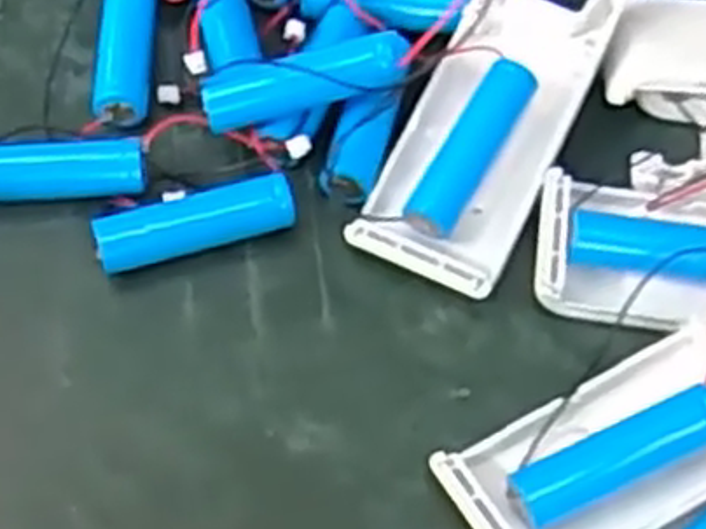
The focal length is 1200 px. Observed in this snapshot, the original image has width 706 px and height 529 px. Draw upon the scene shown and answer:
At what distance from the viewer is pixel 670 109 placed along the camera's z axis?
13.35 inches

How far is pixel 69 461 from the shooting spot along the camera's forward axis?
0.282m

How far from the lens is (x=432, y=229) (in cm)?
30.6

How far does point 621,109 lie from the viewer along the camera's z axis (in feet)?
1.093

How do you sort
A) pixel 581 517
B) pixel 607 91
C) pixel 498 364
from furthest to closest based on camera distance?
1. pixel 607 91
2. pixel 498 364
3. pixel 581 517

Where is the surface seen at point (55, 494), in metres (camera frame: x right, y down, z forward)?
(-0.069, 0.054, 0.276)

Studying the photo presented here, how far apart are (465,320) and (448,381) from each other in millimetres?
18

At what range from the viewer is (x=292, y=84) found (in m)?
0.310

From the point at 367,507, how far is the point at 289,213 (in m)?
0.081

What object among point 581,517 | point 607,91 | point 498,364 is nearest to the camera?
point 581,517

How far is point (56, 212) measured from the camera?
0.313m

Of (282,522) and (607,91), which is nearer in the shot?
(282,522)

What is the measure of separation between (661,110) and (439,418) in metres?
0.115

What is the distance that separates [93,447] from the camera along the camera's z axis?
0.931 feet

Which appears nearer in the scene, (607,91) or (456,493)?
(456,493)

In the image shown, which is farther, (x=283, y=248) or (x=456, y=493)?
(x=283, y=248)

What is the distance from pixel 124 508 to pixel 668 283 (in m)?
0.146

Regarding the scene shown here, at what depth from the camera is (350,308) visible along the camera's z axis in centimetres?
30.6

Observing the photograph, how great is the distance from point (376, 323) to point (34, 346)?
85 mm

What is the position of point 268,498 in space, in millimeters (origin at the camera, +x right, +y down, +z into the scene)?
(-20, 55, 278)

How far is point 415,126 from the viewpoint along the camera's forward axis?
323 mm

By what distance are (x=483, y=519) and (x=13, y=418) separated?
0.375 ft

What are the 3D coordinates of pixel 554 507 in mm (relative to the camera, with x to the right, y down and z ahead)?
(45, 54, 264)
